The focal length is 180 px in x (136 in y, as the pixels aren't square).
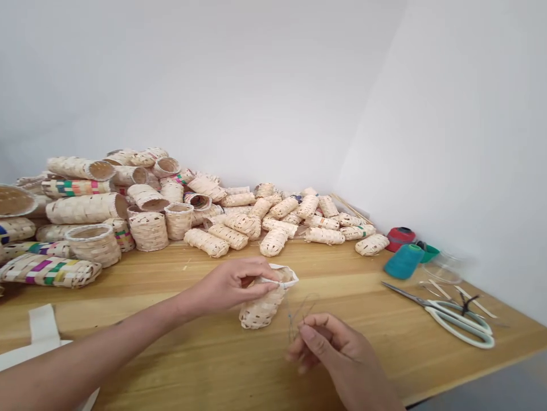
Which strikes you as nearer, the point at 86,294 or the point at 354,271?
the point at 86,294

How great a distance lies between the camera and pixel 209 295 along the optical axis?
0.676ft

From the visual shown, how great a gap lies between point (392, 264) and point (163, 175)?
70.9cm

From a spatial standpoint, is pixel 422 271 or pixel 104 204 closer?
pixel 104 204

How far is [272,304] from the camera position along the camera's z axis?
0.820 feet

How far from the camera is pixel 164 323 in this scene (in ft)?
0.616

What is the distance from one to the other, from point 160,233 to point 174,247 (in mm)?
65

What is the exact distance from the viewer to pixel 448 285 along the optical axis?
436 millimetres

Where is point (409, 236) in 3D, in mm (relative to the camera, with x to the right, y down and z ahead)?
(396, 119, 534)

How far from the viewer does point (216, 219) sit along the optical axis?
516 mm

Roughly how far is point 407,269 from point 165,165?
76.5 centimetres

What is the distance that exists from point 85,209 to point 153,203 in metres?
0.128

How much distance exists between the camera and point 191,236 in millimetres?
433

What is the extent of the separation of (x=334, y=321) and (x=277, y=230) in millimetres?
307

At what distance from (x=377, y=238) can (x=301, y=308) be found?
1.157ft

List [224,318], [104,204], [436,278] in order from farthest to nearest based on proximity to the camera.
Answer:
[436,278]
[104,204]
[224,318]

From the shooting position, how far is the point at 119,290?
0.974 feet

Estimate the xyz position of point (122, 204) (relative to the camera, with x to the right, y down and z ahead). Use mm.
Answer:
(-375, -5, 439)

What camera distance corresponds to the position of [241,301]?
212 millimetres

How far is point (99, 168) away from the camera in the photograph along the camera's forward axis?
0.433m

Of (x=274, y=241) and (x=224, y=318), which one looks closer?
(x=224, y=318)

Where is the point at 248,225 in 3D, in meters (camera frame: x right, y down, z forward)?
(-0.062, 0.067, 0.441)

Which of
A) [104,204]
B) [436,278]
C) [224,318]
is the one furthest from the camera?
[436,278]
